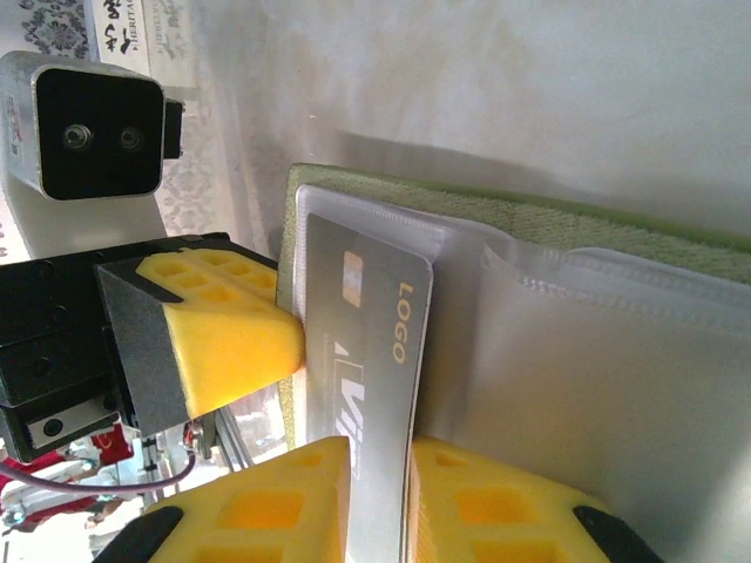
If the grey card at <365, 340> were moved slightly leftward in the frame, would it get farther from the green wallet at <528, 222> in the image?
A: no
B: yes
B
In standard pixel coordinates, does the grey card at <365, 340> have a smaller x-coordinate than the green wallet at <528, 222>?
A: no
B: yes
B
